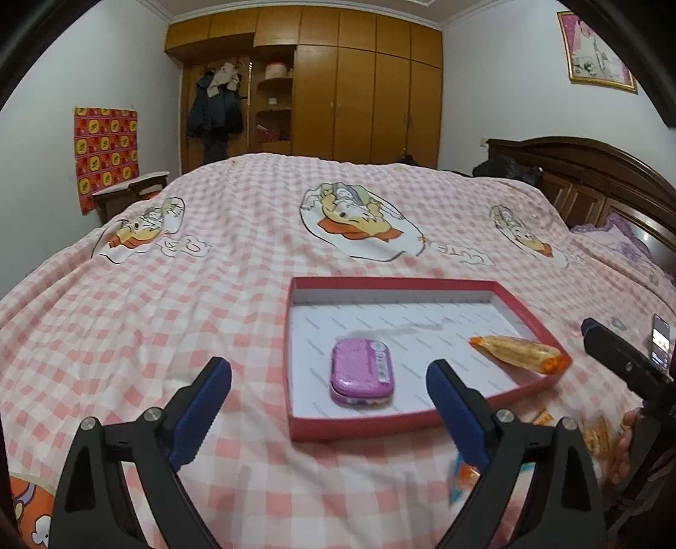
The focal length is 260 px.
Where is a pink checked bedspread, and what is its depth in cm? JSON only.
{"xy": [211, 270], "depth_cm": 33.9}
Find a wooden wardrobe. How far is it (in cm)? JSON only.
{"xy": [363, 93], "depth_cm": 205.3}
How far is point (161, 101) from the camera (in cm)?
179.9
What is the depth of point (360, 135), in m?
2.301
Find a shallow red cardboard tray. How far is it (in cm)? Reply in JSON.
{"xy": [392, 284], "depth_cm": 29.9}
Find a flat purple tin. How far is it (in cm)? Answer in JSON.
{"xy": [361, 373], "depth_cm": 18.5}
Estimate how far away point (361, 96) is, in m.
2.076
